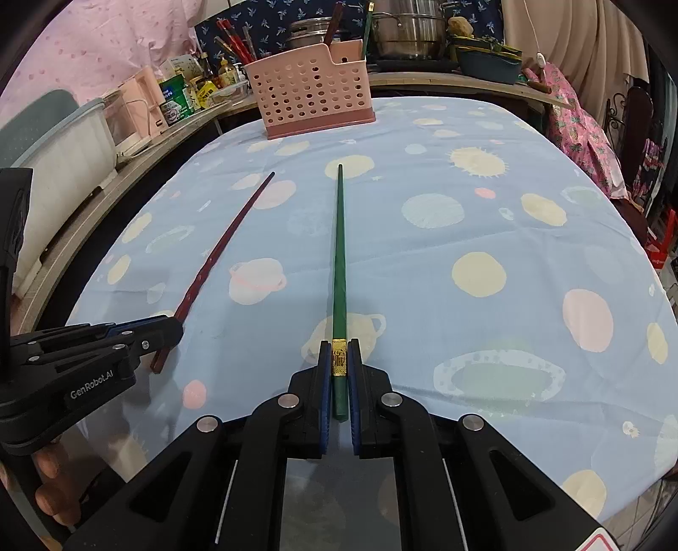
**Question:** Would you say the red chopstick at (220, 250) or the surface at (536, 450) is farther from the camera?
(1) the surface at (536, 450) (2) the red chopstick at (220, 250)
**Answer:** 2

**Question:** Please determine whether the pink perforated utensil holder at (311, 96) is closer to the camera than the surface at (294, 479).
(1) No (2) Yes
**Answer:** 1

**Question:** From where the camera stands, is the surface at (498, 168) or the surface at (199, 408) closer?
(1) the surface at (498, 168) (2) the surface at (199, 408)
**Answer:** 2

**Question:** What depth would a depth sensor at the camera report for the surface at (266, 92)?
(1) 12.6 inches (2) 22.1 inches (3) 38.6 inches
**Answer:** 1

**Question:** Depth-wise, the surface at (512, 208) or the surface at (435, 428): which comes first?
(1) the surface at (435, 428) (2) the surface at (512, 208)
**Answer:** 1

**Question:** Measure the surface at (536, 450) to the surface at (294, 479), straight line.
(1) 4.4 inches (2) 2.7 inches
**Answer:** 1

